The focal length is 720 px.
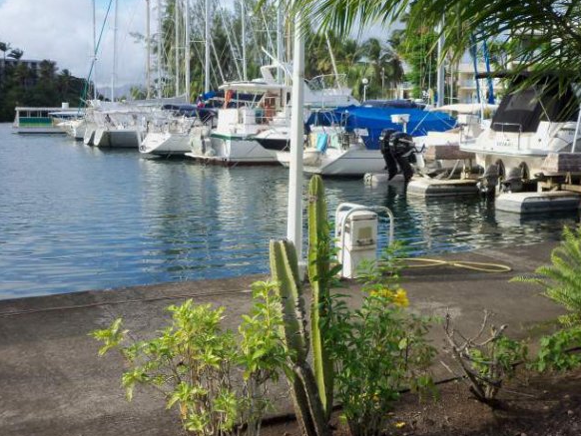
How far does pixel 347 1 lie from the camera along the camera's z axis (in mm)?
3749

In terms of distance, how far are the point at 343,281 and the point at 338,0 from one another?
14.2ft

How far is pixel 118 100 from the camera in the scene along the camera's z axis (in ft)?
222

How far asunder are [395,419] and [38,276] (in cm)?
1002

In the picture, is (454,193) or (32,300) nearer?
(32,300)

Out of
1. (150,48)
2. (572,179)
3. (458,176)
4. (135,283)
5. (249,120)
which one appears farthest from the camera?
(150,48)

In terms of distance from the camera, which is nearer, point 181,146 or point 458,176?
point 458,176

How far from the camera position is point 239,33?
61.6m

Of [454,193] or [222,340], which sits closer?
[222,340]

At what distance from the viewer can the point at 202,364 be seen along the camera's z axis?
11.2 feet

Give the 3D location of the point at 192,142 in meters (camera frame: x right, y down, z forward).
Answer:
(-5.68, -4.39, 41.65)

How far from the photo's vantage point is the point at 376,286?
4.04 m

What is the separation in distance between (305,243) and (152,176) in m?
20.3

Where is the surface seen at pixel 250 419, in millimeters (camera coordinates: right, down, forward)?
(-197, 983, 3515)

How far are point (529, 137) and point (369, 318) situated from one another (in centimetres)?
1994

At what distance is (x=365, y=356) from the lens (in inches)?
152

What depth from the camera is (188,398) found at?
330 centimetres

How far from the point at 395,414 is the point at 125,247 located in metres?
12.2

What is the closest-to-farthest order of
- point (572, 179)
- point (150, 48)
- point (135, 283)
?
1. point (135, 283)
2. point (572, 179)
3. point (150, 48)

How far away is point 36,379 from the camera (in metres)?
4.93

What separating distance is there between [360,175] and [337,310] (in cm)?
2819

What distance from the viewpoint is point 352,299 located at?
7.11m

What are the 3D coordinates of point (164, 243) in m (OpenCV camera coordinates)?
(-2.88, 0.59, 16.42)
